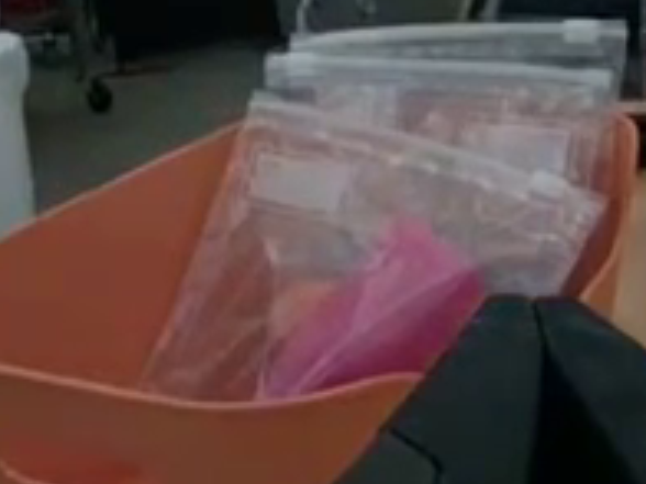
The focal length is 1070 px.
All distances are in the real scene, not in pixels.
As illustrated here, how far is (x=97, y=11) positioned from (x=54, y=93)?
0.388 meters

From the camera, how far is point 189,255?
469 millimetres

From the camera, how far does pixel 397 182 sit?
455 mm

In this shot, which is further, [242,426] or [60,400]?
[60,400]

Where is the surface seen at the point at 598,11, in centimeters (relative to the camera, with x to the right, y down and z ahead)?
(81.3, -68.1, 305.0)

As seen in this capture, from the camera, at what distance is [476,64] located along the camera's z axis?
0.474 m

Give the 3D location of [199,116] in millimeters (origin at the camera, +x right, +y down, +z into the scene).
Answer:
(-448, -467, 3993)

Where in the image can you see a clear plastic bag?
[364, 232]

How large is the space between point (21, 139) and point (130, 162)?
675mm

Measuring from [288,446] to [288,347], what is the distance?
6.41 inches

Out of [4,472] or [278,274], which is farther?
[278,274]

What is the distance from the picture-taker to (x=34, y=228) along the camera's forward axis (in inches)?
15.99

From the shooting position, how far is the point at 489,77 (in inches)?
18.45

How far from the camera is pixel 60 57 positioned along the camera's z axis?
4648 millimetres

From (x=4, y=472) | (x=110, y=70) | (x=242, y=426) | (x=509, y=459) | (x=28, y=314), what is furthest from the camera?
(x=110, y=70)

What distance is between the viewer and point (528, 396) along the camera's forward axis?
3.18 inches

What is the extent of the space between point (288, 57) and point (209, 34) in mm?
4368

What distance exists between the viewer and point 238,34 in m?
4.863
